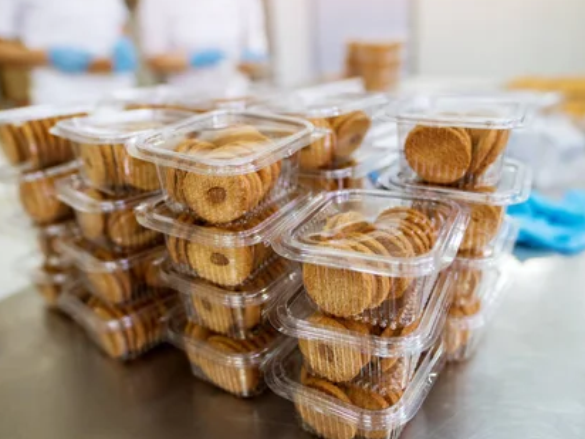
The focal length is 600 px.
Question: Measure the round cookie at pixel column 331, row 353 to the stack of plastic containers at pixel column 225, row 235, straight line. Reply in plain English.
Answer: ~14.1cm

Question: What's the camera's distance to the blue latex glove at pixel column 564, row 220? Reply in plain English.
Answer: Somewhere near 96.8cm.

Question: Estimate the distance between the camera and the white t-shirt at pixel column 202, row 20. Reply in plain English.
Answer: It's 193.2cm away.

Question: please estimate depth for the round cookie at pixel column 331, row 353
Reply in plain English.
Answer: The camera is 52.4cm from the round cookie at pixel column 331, row 353.

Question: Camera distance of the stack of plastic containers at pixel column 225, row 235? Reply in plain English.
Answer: It's roughly 54.3cm from the lens.

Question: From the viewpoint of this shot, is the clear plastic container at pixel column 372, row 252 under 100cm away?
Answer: yep

